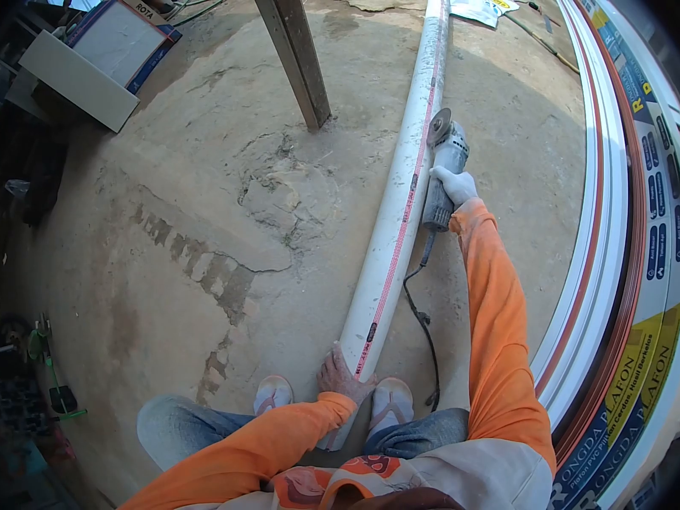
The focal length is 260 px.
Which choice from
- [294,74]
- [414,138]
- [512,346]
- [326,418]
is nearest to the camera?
[512,346]

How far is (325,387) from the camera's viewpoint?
0.450 meters

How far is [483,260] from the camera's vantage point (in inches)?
13.77

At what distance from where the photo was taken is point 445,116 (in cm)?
45.6

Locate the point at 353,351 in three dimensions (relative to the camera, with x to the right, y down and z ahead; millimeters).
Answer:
(26, 185, 478)

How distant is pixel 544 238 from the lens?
0.532m

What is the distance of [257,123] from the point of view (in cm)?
68.0

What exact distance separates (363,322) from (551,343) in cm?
50.8

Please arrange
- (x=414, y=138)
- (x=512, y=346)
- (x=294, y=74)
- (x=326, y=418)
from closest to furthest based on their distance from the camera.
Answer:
1. (x=512, y=346)
2. (x=326, y=418)
3. (x=294, y=74)
4. (x=414, y=138)

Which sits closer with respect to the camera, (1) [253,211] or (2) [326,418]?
(2) [326,418]

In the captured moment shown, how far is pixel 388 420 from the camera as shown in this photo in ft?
1.586

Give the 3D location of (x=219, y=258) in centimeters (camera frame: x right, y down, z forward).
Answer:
(-32.3, 0.7, 64.7)

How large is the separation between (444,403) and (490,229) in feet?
1.387

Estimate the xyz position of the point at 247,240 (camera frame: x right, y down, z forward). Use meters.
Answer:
(-0.234, -0.039, 0.632)

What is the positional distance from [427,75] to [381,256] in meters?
0.499

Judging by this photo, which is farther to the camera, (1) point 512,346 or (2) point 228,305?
(2) point 228,305

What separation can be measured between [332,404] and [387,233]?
0.336 m

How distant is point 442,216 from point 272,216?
0.387 m

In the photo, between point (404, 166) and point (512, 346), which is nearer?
point (512, 346)

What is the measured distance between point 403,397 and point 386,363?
0.092 metres

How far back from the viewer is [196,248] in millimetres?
660

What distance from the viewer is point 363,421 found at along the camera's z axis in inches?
21.28

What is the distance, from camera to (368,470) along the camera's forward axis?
0.200 m
